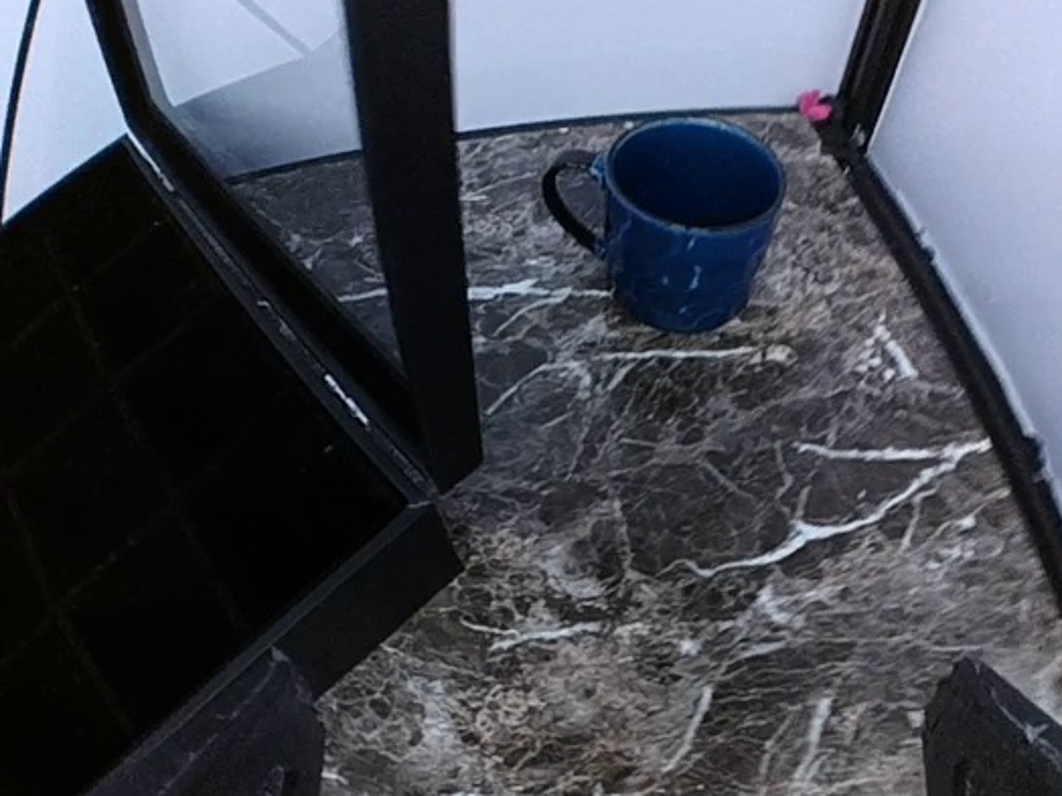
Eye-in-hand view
Input: Check whether the blue mug at (692, 187) measures more than 20cm from side to side. Return a boolean.
Output: False
Input: Estimate the camera's range to the blue mug at (692, 187).
Output: Around 36.8cm
